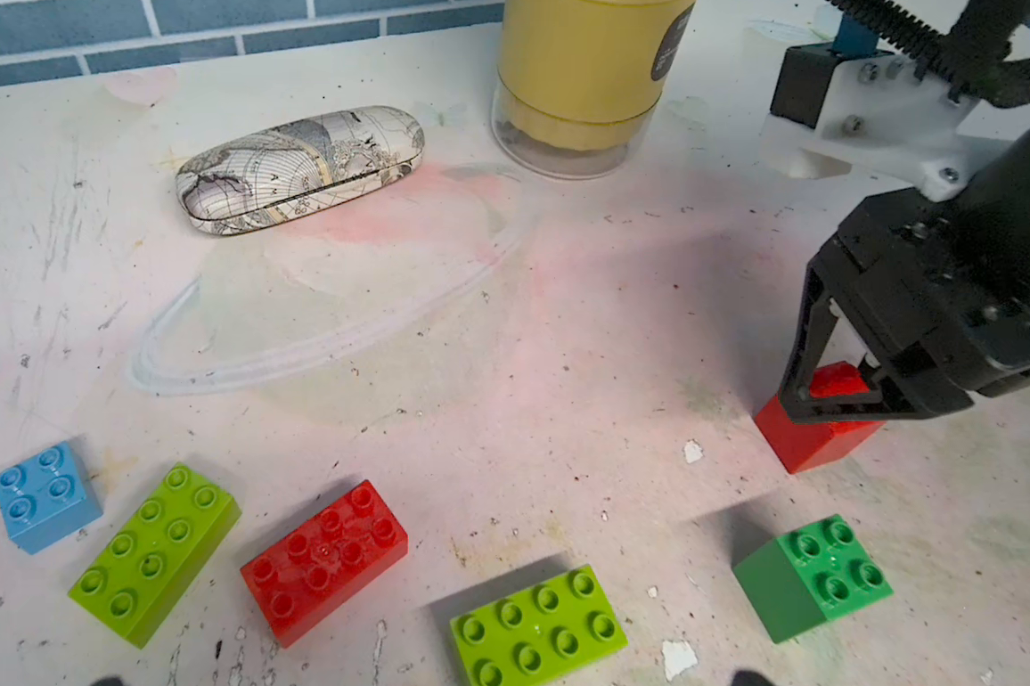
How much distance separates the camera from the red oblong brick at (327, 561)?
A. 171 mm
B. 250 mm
B. 250 mm
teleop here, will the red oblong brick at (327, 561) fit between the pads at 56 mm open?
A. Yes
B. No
A. Yes
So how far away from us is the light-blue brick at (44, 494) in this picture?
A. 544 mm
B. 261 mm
B. 261 mm
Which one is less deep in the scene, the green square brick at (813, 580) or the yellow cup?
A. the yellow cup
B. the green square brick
B. the green square brick
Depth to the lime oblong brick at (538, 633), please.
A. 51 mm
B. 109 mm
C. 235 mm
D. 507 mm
C. 235 mm
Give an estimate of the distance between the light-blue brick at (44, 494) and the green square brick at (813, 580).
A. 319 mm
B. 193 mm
A. 319 mm
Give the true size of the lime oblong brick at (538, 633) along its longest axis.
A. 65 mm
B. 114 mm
A. 65 mm
